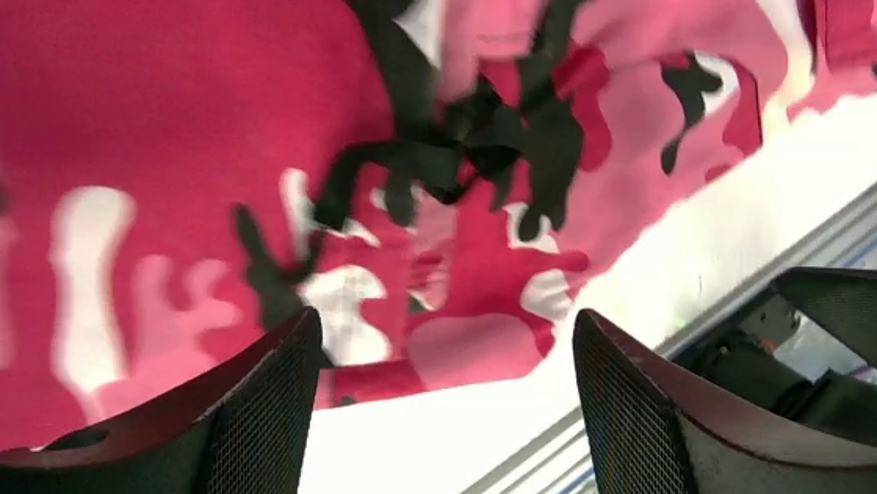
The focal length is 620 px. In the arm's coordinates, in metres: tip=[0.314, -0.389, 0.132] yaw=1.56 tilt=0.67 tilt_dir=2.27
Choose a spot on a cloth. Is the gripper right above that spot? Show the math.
Cloth: pixel (392, 99)
Spot straight below the gripper: (314, 198)
Gap right in the picture ≈ 0.030 m
Gap up in the picture ≈ 0.032 m
Picture right, in the arm's axes = (cos(yaw), sin(yaw)) = (cos(1.56), sin(1.56)) = (0.011, 1.000)
Picture up, in the arm's axes = (-sin(yaw), cos(yaw)) = (-1.000, 0.011)
Move = gap right * picture right + gap up * picture up = 0.030 * (0.011, 1.000) + 0.032 * (-1.000, 0.011) = (-0.032, 0.030) m
New position = tip + move = (0.314, -0.389) + (-0.032, 0.030) = (0.282, -0.359) m
Distance to move = sqrt((-0.032)^2 + 0.030^2) = 0.044 m
Lined up (within 0.02 m)? 0.044 >= 0.02, so no
